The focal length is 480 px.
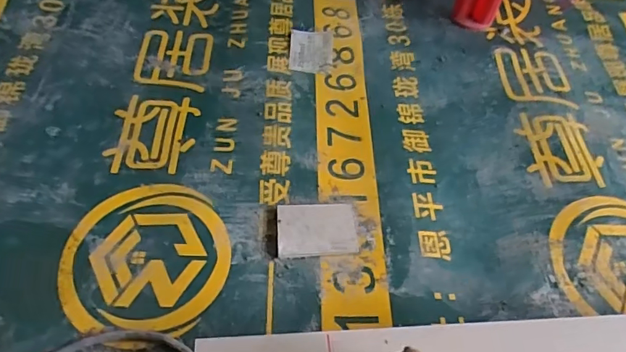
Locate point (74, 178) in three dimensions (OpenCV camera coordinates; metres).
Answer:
(-0.255, 0.003, 0.510)

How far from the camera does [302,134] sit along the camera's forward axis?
57.1cm

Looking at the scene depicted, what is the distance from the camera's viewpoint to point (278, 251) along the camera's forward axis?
47.7 cm

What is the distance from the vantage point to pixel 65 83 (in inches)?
23.01

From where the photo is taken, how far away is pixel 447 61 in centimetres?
65.9

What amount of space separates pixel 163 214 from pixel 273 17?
13.41 inches

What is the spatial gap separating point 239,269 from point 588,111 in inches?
19.63

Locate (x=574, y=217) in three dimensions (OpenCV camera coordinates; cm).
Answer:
(28.5, 4.5, 52.1)

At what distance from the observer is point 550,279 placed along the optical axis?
19.12 inches

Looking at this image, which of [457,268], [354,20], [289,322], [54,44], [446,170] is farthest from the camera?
[354,20]

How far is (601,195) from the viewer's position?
53.5 centimetres

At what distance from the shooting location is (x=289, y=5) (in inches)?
27.76

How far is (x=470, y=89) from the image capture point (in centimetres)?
64.6

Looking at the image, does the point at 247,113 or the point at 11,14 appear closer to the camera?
the point at 247,113

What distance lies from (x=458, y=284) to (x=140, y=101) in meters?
0.42

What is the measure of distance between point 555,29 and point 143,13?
61.4 cm

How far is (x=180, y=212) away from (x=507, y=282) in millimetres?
342

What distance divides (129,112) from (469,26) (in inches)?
19.77

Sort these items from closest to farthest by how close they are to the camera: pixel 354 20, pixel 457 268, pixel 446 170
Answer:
pixel 457 268, pixel 446 170, pixel 354 20

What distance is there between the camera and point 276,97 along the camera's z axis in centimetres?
59.7

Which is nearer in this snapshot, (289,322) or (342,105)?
(289,322)

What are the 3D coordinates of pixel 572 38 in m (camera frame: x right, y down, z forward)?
(0.392, -0.208, 0.720)

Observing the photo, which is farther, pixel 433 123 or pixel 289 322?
pixel 433 123
